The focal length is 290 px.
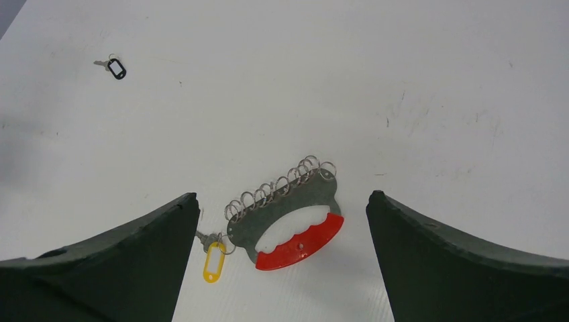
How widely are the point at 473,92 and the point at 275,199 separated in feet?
0.892

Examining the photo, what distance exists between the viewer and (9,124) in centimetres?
52.7

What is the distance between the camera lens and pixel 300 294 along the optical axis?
1.059 ft

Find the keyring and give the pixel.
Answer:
[288, 228]

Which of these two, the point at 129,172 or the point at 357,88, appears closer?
the point at 357,88

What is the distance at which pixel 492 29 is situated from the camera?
14.25 inches

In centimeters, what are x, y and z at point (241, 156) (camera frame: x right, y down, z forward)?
(-5.9, -0.9, 39.4)

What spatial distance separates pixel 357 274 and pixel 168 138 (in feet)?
1.055

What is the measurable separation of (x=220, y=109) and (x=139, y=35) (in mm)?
244

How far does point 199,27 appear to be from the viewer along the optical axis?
0.488 meters

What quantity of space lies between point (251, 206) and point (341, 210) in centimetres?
11.2

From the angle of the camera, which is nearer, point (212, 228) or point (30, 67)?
point (212, 228)

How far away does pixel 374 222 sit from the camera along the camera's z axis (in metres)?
0.140

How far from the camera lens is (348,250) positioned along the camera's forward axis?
32.4cm

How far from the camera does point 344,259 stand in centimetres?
32.2

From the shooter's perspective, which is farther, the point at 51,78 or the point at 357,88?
the point at 51,78

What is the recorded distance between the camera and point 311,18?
438 mm

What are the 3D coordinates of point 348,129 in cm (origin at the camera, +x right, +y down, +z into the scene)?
(8.1, -4.4, 36.8)
